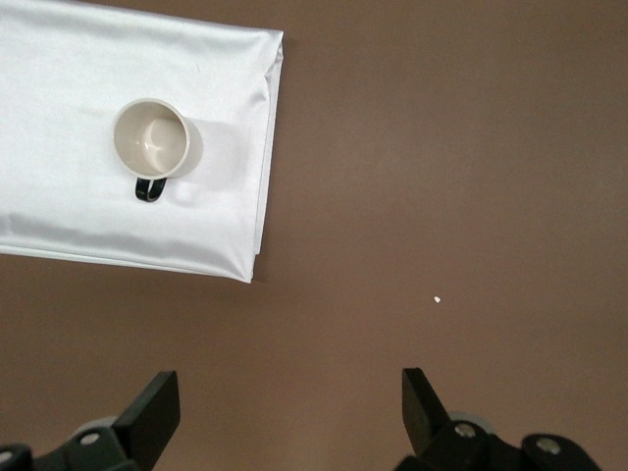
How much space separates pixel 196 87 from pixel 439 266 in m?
0.436

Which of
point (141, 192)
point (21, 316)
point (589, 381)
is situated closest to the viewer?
point (141, 192)

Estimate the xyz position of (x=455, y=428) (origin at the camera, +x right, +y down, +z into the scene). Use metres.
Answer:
(0.039, 0.054, 0.106)

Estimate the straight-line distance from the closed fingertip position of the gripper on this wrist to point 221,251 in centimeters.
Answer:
40.2

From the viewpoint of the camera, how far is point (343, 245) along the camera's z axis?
0.565m

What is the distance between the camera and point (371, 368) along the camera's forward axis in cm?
59.1

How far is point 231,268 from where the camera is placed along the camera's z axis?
0.543 metres

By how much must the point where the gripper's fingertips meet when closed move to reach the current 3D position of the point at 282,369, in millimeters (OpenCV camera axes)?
(-42, 144, 421)

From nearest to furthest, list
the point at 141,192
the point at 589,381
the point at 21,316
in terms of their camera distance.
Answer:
the point at 141,192
the point at 21,316
the point at 589,381

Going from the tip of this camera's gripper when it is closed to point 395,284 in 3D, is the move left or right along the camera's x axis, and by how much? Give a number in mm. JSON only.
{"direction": "right", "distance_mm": 131}

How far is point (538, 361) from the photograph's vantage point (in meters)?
0.602

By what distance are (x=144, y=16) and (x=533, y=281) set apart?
68.2 cm

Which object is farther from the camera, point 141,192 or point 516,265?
point 516,265

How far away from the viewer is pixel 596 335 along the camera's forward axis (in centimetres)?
60.1

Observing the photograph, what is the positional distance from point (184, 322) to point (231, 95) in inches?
13.27

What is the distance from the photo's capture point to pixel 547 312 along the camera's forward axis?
59.2cm

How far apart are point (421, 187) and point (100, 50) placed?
48.7cm

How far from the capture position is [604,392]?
24.18 inches

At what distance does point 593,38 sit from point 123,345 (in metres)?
0.825

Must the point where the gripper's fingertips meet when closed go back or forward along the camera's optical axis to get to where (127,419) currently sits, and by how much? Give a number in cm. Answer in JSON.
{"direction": "back", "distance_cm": 4.9}

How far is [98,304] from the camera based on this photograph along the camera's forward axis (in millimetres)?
560

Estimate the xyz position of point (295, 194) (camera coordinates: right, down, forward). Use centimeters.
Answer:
(-3.0, -6.1, 55.3)

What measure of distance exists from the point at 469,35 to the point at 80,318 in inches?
27.58

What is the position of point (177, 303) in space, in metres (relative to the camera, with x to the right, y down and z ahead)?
(-0.208, 0.099, 0.565)

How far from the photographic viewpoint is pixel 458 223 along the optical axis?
56.8 centimetres

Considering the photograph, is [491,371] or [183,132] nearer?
[183,132]

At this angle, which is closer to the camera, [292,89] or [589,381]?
[292,89]
